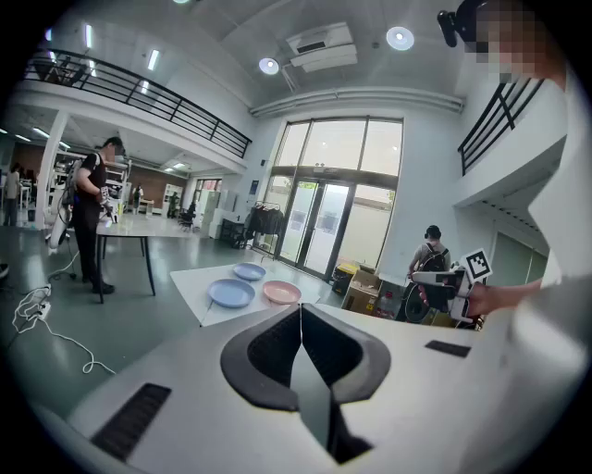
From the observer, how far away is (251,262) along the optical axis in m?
3.317

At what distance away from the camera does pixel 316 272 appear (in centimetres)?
344.3

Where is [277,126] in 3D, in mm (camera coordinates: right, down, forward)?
(-728, -3709, 3989)

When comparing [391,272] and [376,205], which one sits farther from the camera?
[376,205]

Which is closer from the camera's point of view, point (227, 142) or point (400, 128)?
point (400, 128)

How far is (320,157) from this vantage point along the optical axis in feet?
11.728

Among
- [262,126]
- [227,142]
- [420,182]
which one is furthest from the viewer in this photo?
[262,126]

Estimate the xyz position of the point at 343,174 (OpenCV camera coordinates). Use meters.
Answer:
(1.115, -1.535, 3.226)

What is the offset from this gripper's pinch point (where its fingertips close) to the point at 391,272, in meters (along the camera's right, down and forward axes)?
(1.814, 0.660, 2.300)

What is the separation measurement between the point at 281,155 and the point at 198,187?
5.138 meters

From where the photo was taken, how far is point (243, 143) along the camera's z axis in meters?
4.282

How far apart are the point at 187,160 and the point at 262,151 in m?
3.035

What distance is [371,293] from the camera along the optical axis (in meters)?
1.993

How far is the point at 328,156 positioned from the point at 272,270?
3.293m

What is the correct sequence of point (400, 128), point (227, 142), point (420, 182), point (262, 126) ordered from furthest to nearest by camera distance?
point (262, 126) → point (227, 142) → point (400, 128) → point (420, 182)

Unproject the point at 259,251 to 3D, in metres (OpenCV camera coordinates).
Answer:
(-1.233, 0.475, 4.307)

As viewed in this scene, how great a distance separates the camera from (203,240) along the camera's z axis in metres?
3.844

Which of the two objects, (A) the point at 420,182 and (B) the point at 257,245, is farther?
(B) the point at 257,245

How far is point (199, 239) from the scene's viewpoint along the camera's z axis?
3805mm

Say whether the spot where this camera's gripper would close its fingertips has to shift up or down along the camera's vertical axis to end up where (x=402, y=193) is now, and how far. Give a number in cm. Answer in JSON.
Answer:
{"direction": "up", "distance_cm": 92.4}

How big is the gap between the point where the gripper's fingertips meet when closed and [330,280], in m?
3.398

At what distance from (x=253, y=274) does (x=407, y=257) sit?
274.2 cm

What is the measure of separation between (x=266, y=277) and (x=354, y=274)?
1987mm

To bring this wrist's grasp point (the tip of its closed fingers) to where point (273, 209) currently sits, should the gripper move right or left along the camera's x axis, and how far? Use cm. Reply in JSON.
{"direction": "left", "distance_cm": 66.4}

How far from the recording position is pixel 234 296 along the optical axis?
2.249 ft

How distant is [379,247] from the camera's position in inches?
111.82

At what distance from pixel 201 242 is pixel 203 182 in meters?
4.542
